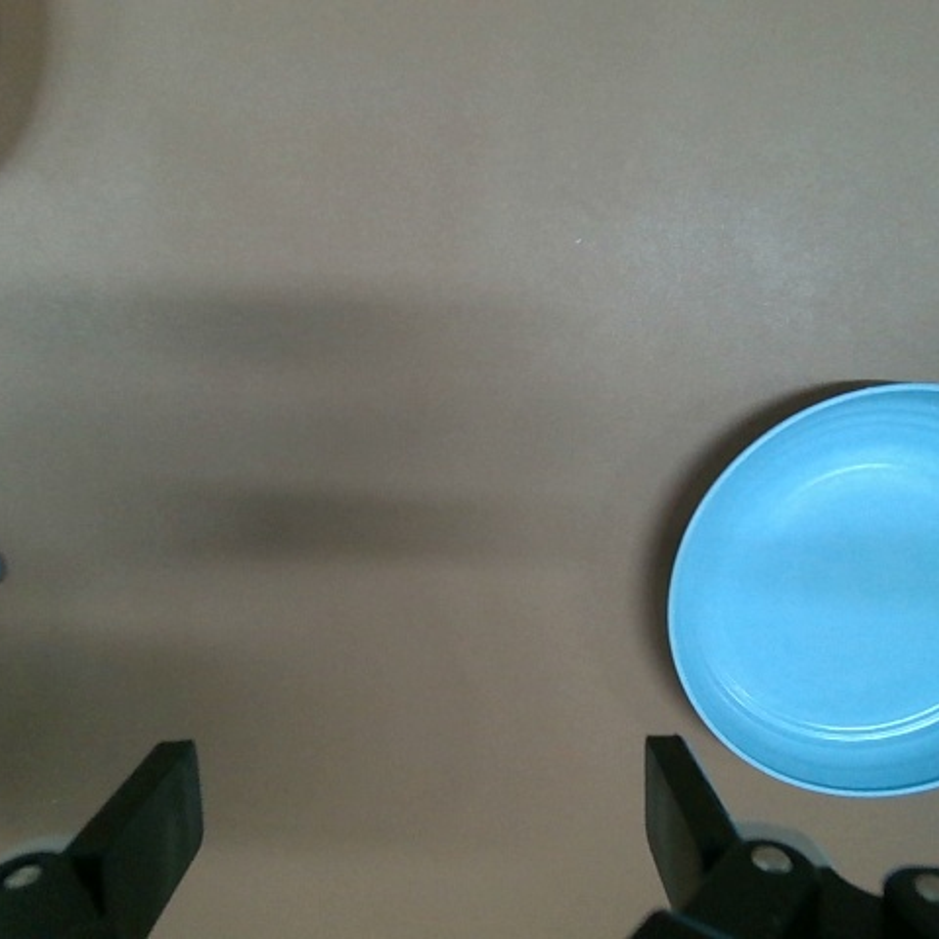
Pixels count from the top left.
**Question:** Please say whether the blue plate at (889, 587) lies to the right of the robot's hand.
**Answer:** Yes

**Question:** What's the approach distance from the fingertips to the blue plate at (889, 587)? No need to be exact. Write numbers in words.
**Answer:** Nineteen centimetres

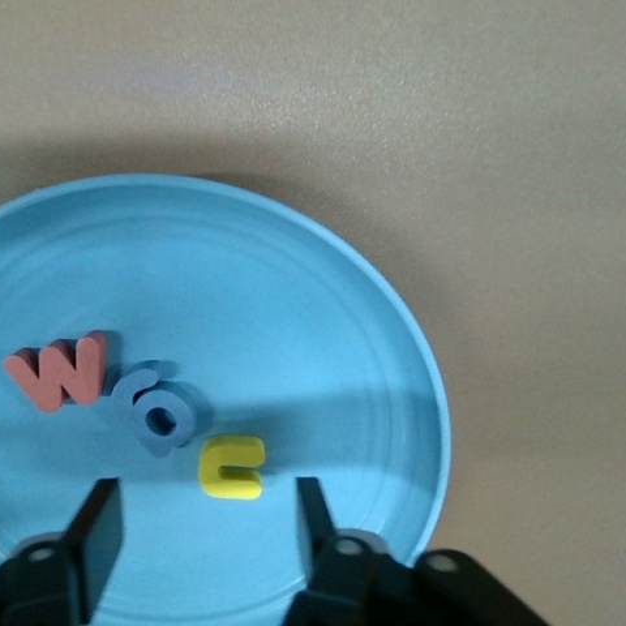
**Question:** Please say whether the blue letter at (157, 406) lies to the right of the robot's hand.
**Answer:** No

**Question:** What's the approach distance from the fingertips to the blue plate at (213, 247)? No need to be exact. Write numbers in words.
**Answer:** One centimetre

